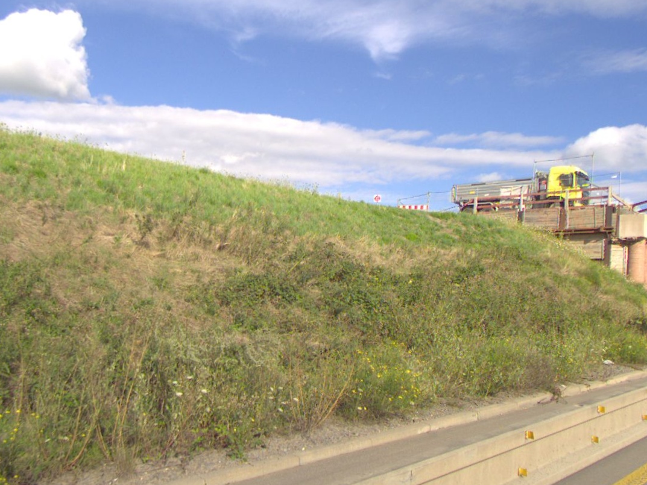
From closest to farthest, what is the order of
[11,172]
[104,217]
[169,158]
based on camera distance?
[104,217] → [11,172] → [169,158]

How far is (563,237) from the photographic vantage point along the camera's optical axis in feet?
116

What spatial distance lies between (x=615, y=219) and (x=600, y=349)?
26.9 metres

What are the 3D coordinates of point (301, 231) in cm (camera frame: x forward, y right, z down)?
(2048, -79, -38)

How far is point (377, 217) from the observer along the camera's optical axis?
90.0 feet

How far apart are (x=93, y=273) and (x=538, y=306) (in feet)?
37.6

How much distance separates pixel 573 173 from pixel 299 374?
35.7 m

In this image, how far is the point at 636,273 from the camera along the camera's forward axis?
118ft

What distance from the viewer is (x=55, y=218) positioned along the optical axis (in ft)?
39.6

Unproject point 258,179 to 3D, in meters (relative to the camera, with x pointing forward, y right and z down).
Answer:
(24.68, -2.72, -2.49)

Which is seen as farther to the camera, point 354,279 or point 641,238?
point 641,238

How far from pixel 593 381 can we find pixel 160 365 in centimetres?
712

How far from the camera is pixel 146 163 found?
19748 mm

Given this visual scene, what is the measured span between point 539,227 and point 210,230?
2913 cm

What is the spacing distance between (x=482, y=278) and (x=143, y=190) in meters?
10.0

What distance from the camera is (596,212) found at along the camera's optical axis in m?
37.5

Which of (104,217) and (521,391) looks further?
(104,217)

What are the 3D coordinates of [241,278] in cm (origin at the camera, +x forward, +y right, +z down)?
(1245, -174, 73)

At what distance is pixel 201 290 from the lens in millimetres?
11594

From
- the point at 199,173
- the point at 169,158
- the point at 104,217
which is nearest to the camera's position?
the point at 104,217

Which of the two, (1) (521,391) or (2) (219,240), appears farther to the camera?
(2) (219,240)

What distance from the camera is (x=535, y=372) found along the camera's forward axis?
886 cm

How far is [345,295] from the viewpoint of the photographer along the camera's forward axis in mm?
11858
